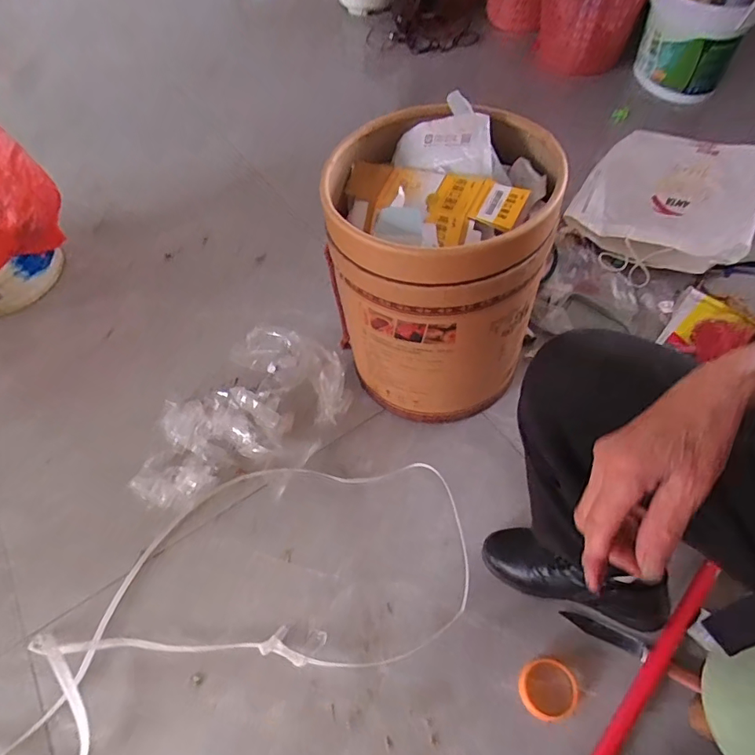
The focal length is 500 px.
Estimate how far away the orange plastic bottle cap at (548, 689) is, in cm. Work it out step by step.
Endpoints: (548, 657), (548, 722)
True size ≈ 8.6 cm
Size in pixels = 722 − 657 = 65 px
Distance from the camera = focal length × true size ÷ size in pixels = 500 × 8.6 ÷ 65 = 66.2 cm
